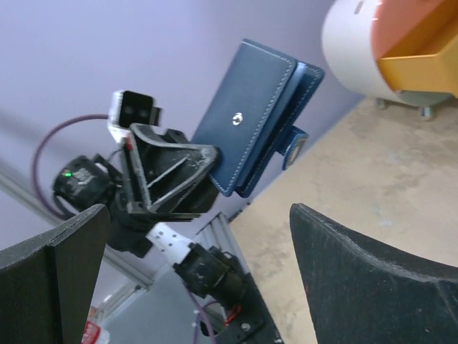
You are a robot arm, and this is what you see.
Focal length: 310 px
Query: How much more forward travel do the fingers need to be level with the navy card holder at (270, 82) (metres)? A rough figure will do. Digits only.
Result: 0.09
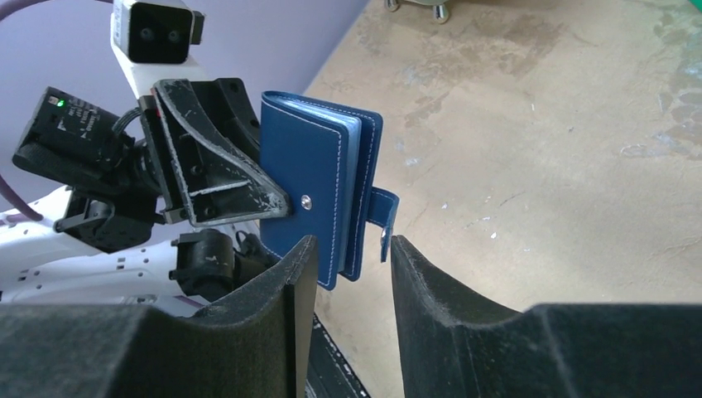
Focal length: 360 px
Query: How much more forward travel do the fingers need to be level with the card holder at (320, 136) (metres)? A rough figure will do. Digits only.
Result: 0.06
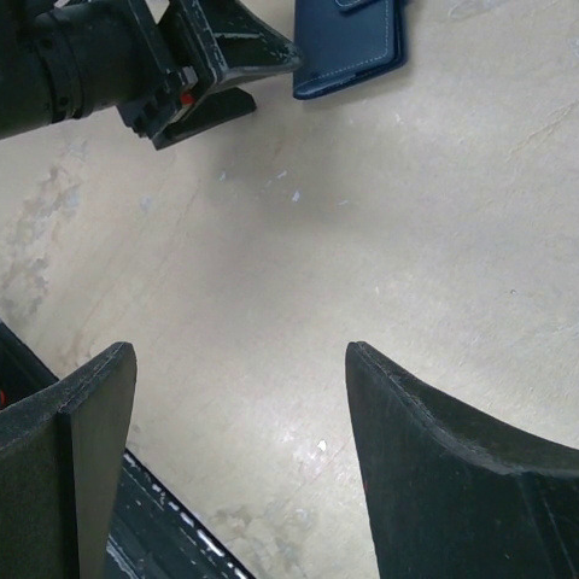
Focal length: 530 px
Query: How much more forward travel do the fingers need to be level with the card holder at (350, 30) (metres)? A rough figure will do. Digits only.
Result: 0.26
